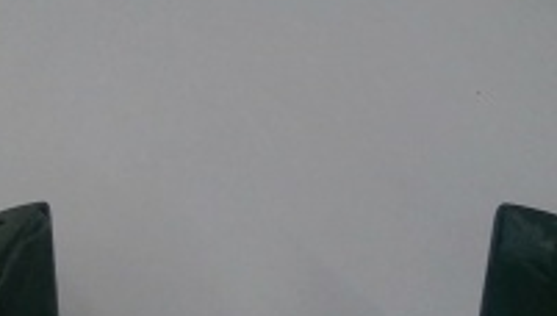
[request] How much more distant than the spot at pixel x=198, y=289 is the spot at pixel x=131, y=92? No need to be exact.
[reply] approx. 0.04 meters
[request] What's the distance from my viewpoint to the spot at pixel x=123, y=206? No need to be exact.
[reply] approx. 0.15 meters
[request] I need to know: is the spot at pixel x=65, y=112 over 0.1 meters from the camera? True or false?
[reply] true
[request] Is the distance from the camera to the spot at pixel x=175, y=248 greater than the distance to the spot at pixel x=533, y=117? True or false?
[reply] false
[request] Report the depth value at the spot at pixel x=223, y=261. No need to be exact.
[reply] approx. 0.15 meters
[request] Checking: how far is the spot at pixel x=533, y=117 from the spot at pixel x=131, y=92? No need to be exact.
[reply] approx. 0.17 meters
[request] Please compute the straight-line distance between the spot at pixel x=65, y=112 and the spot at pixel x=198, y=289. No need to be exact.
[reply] approx. 0.07 meters
